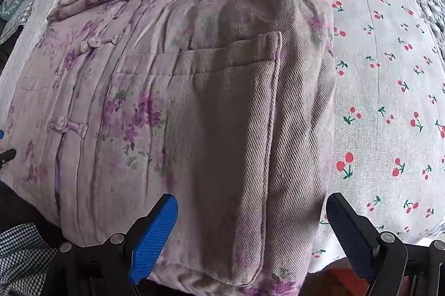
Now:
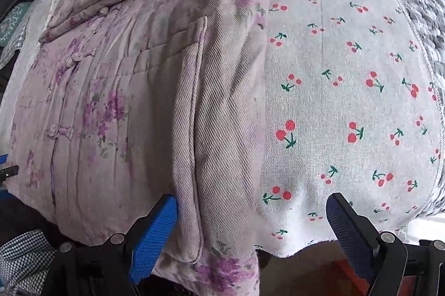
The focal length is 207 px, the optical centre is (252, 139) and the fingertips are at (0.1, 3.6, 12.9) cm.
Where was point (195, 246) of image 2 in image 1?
[252, 272]
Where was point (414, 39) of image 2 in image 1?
out of view
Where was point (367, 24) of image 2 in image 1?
[412, 63]
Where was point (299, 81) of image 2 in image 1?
[359, 115]
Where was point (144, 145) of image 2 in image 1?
[191, 161]
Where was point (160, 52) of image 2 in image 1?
[212, 57]
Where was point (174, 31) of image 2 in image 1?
[231, 37]
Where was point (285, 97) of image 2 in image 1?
[346, 130]
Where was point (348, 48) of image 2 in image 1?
[398, 87]
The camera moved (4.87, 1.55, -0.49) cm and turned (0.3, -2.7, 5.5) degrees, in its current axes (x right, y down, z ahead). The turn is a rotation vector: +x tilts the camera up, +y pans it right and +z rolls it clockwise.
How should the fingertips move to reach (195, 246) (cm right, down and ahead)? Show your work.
In image 1: (252, 272)
Lens distortion: too large to triangulate
Estimated depth ≈ 11.3 cm
Right of the camera ≈ -3.6 cm
Down from the camera ≈ 6.7 cm
From the fingertips = (right, down, depth) - fingertips = (-3.6, 6.7, 11.3) - (0.1, 3.6, 12.9) = (-3.7, 3.1, -1.6) cm
Is that point where the fingertips would close? no
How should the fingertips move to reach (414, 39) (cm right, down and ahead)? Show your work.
In image 1: out of view, so can't triangulate
Estimated depth ≈ 13.4 cm
Right of the camera ≈ 15.5 cm
Down from the camera ≈ -9.5 cm
From the fingertips = (right, down, depth) - fingertips = (15.5, -9.5, 13.4) - (0.1, 3.6, 12.9) = (15.4, -13.1, 0.5) cm
Is that point where the fingertips would close? no
